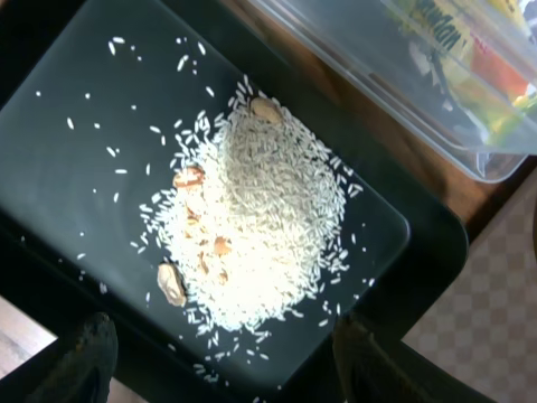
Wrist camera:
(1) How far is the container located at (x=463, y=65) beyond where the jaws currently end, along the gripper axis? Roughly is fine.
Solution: 0.11 m or so.
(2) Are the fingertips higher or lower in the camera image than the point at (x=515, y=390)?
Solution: The fingertips are higher in the camera image.
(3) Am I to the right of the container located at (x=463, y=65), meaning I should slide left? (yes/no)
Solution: No.
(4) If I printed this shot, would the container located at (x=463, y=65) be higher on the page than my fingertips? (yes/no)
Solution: Yes.
